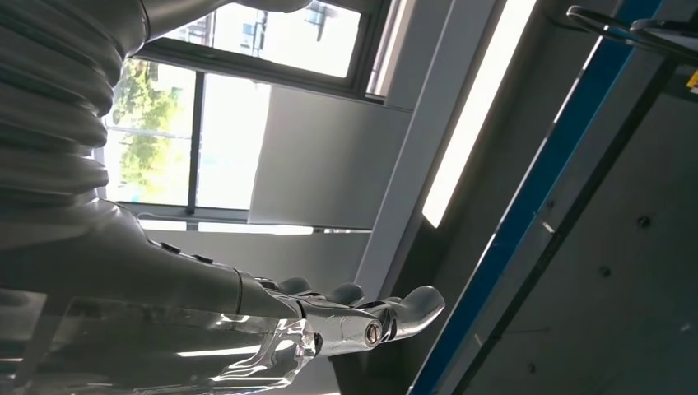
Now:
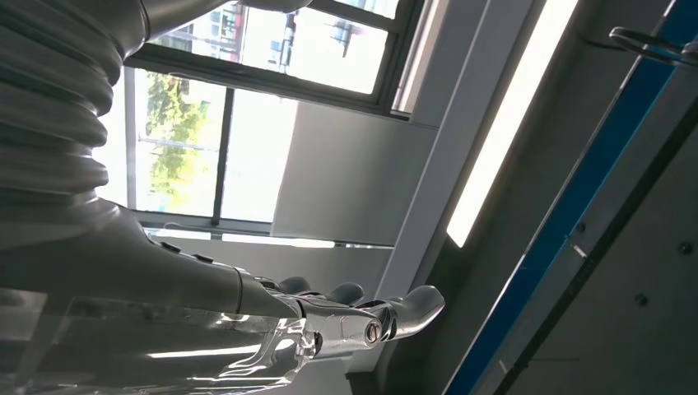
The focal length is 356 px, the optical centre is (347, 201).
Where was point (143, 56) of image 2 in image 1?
hidden
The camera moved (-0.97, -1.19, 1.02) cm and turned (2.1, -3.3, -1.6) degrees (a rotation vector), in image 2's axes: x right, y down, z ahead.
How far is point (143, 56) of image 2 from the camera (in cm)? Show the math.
In image 1: hidden, so can't triangulate
Estimated depth ≈ 139.4 cm
